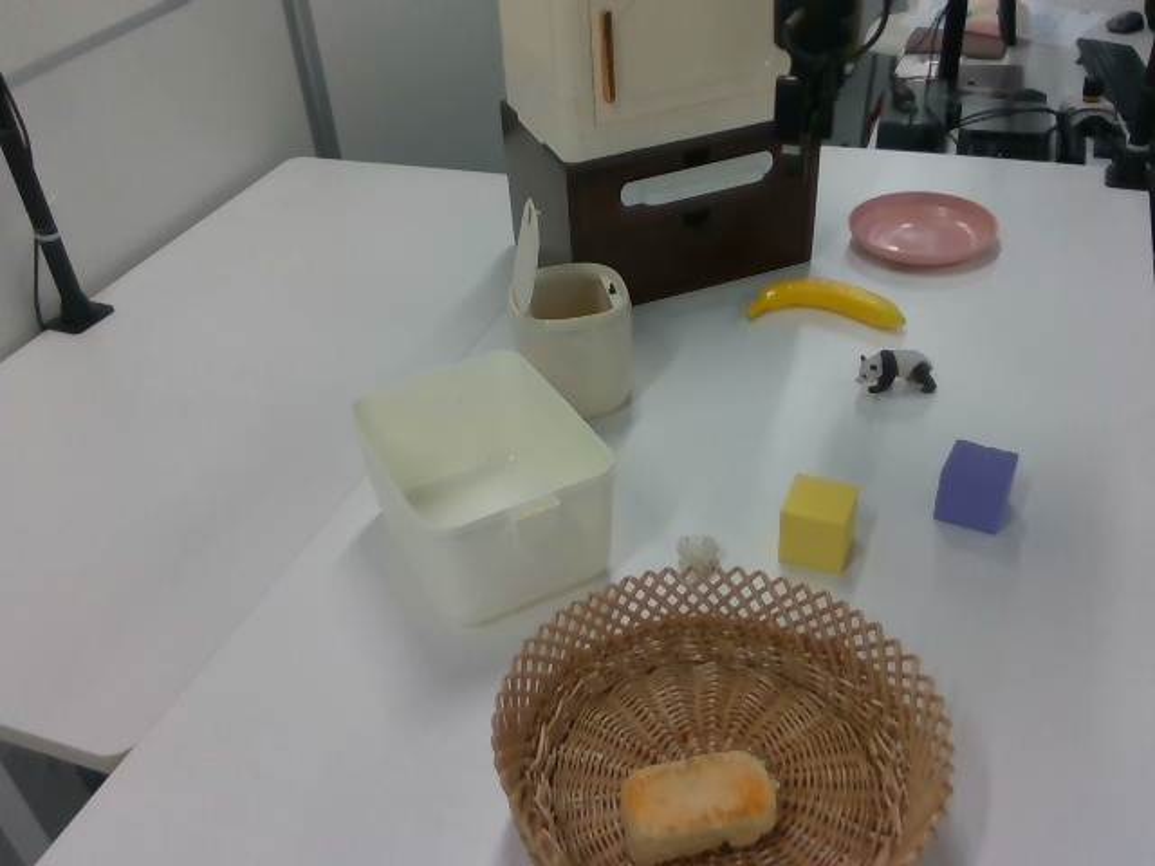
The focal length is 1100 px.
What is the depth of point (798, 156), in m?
1.062
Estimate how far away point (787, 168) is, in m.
1.075
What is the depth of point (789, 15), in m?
1.003
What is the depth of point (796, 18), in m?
1.001
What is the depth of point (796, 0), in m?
1.016
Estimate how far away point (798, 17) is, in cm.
100.0
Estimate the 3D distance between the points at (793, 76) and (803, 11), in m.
0.057
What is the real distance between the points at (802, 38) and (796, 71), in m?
0.032
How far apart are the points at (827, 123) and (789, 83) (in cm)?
13.7
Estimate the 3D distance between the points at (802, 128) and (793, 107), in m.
0.025
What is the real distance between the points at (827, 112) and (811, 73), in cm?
10.6
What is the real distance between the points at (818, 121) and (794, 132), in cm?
12.1
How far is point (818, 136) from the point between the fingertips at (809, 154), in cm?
4.1
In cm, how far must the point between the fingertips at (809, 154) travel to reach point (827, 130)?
4.2
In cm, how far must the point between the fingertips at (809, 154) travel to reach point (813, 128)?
4.3
